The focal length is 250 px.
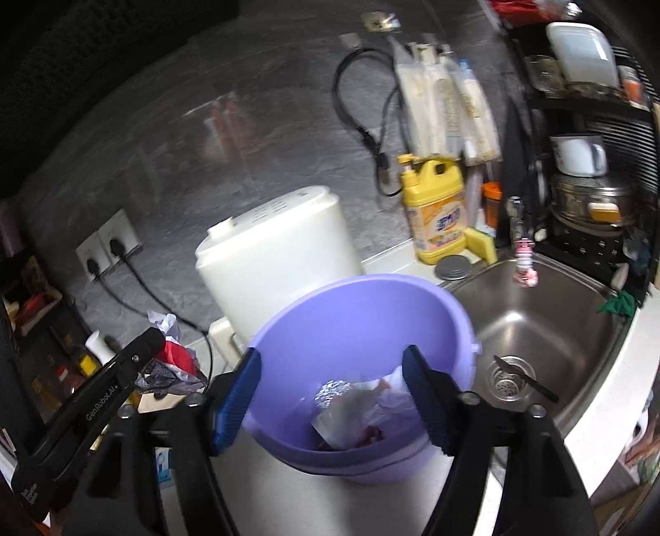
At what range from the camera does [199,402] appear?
0.066 meters

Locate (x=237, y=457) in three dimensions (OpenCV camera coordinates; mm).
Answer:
(-137, 260, 293)

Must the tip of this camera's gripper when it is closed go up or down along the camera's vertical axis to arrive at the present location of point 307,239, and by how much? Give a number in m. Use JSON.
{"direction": "up", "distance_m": 0.083}

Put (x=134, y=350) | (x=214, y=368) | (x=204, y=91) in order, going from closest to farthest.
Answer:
(x=134, y=350)
(x=204, y=91)
(x=214, y=368)

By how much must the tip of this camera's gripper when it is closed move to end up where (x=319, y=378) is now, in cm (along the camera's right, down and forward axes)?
(-1.4, 8.0, 16.3)

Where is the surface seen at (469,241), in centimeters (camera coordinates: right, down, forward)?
(31.6, -9.4, 50.8)

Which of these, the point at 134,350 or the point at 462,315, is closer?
the point at 134,350

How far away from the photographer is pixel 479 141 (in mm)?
425

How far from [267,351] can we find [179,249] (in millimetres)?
339

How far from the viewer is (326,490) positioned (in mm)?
224

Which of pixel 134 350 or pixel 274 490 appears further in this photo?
pixel 274 490

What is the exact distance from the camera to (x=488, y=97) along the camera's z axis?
0.387 metres

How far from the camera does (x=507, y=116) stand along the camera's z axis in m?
0.379

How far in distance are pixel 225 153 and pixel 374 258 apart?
38.9cm

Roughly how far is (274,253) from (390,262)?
366 mm

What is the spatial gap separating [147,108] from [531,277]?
76.7 centimetres

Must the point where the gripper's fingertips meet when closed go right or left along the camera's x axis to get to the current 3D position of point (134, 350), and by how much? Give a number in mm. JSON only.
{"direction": "left", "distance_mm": 136}

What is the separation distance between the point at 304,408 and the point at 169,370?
6.16 inches

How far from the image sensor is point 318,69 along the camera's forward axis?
371 mm

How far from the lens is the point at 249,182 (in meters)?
0.435

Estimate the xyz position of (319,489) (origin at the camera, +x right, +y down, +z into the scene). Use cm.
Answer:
(-1.2, 24.5, 22.7)

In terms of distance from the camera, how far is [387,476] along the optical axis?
181mm

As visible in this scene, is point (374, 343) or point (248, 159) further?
point (248, 159)

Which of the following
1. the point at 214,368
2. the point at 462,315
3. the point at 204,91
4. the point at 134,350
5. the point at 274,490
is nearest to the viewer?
the point at 134,350

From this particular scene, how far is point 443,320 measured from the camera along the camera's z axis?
19.8cm

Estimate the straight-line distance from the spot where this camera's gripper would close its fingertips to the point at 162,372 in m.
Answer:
0.137

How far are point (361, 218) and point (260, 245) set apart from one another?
1.050ft
